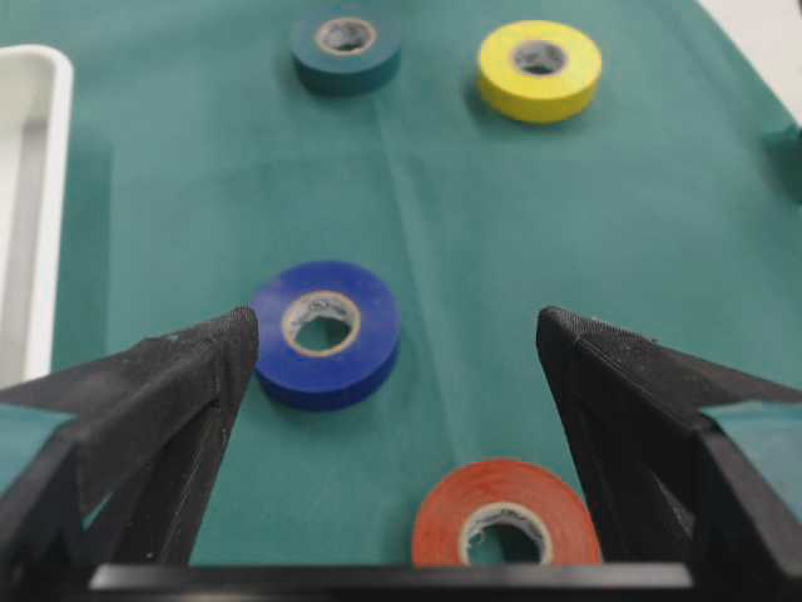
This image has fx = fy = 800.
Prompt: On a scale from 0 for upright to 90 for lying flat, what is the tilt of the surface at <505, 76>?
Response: approx. 87°

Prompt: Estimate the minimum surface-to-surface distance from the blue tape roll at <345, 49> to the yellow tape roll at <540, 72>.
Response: approx. 50 millimeters

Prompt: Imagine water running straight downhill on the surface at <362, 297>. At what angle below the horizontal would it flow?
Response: approx. 4°

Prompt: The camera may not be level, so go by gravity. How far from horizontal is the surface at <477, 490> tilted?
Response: approx. 3°

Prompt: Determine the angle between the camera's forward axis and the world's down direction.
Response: approx. 35°

